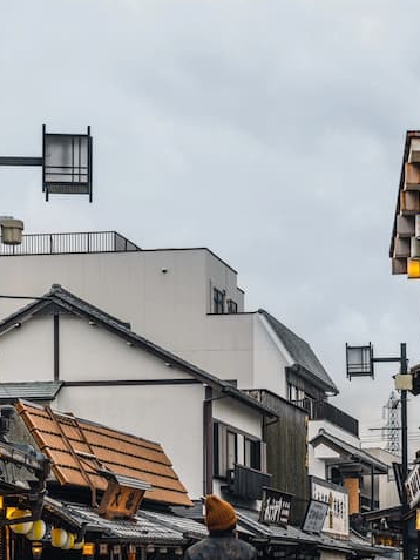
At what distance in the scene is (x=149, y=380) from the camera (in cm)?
5059

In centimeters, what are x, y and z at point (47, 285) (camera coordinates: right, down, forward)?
(-657, 24, 6208)

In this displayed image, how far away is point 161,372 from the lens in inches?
1996

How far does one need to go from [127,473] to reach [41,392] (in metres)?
9.34

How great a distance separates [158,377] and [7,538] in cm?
2306

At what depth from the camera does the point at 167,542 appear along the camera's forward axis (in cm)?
3925

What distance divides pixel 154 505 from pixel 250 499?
9441 millimetres

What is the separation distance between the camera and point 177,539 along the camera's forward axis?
3994 centimetres

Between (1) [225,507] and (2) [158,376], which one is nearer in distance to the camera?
(1) [225,507]

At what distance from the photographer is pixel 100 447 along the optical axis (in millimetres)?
40332

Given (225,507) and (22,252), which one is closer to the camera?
(225,507)

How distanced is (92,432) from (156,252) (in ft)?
73.2

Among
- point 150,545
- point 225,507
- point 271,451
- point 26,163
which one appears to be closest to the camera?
point 225,507

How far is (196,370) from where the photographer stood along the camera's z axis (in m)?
50.1

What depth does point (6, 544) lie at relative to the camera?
27471 millimetres

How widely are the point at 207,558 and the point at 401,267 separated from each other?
89.6 ft

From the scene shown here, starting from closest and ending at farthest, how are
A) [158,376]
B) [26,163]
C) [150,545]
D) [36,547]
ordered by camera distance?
[26,163] → [36,547] → [150,545] → [158,376]

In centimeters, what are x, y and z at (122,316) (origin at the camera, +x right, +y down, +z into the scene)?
(-350, 146, 6145)

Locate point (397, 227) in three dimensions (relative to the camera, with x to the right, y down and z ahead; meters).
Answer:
(4.50, -1.27, 36.90)

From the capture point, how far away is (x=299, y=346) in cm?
7418

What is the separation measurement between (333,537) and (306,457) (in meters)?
3.79

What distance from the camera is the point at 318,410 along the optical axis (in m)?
77.4

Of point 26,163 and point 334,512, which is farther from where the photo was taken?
point 334,512
